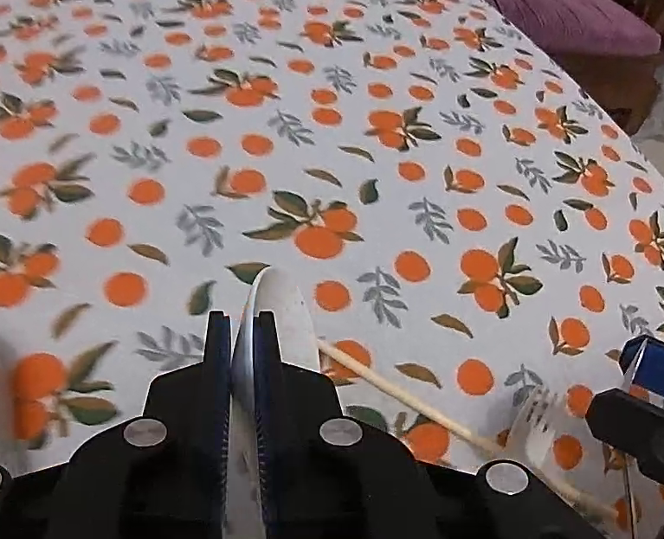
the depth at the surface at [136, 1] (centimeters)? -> 43.8
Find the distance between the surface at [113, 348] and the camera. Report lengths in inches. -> 9.3
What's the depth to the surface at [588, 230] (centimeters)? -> 35.3
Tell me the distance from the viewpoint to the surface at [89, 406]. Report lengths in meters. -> 0.217
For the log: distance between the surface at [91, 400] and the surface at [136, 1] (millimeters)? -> 394
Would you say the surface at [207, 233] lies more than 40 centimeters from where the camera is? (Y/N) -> N.
